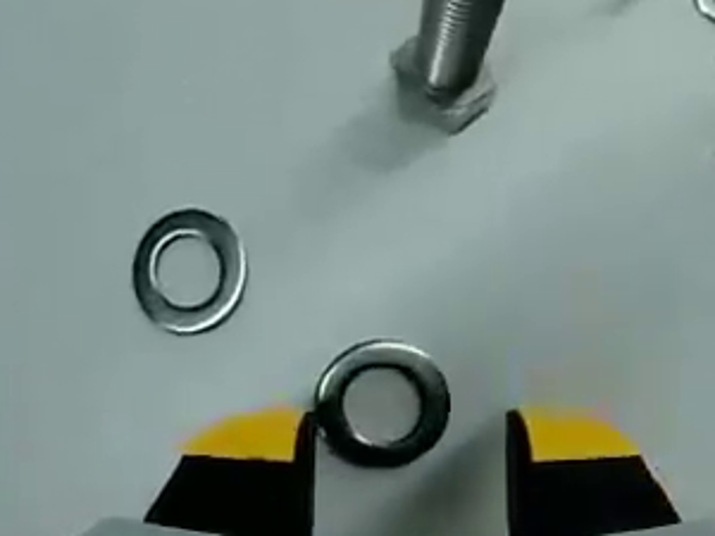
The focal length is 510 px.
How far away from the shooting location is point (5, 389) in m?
0.143

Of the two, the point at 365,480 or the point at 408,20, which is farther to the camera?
the point at 408,20

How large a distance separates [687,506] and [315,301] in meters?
0.140

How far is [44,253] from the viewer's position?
0.149 metres

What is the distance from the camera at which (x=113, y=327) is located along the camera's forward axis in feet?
0.476

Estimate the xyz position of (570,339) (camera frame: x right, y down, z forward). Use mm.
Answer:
(62, 23, 139)

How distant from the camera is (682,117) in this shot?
0.484ft

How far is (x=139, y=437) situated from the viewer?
5.51 inches

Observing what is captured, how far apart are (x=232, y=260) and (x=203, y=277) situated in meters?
0.010

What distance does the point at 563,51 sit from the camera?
0.153m

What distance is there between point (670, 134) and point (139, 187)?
181mm

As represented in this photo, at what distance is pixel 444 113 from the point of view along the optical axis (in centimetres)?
14.3

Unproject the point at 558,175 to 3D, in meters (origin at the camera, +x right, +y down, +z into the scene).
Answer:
(0.063, -0.028, 0.146)

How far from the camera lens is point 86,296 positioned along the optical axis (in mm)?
147

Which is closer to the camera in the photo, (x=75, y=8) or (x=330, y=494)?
(x=330, y=494)

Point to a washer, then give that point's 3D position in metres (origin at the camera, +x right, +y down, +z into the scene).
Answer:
[382, 403], at (0.007, 0.039, 0.139)

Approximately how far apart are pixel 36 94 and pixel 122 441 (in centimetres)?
13.0
